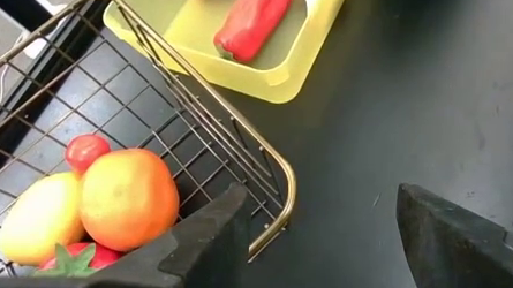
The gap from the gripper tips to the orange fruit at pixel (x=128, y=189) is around 0.196 m.
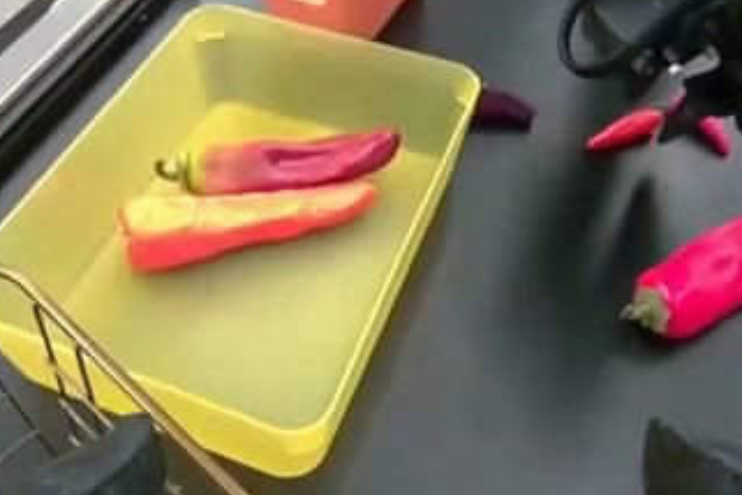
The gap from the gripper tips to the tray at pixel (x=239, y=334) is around 0.300 m.
